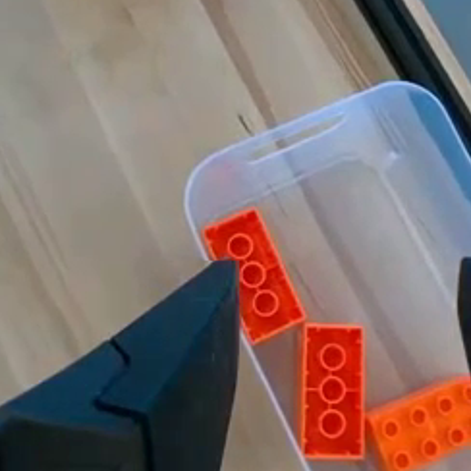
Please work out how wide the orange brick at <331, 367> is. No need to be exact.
I'd say 0.03 meters.
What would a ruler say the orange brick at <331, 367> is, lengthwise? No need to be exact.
Best guess, 0.07 meters.
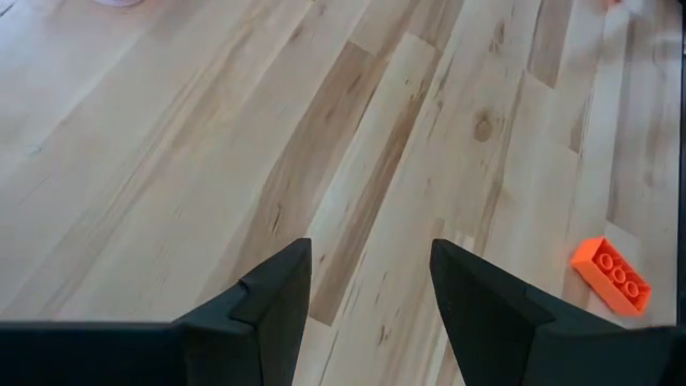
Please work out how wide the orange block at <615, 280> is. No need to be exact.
I'd say 0.04 meters.
